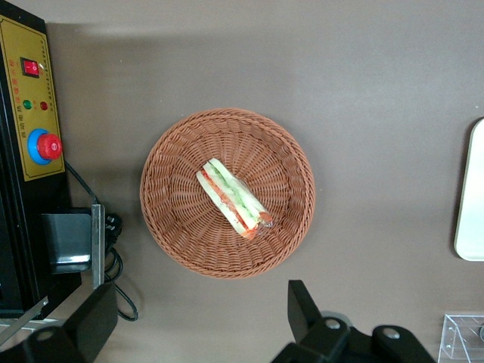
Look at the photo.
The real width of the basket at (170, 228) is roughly 29.1 cm.
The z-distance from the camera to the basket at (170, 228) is 53.0 cm.
